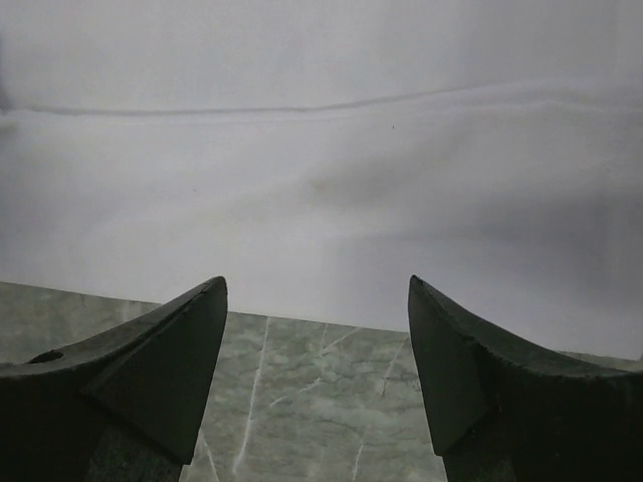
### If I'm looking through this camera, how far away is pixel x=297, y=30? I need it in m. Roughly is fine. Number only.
0.18

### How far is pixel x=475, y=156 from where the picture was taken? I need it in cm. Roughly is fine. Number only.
17

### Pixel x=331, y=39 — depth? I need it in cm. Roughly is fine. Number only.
18

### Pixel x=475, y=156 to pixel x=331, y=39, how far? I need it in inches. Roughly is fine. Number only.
3

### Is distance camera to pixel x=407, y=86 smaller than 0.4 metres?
Yep

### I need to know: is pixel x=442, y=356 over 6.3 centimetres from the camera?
Yep

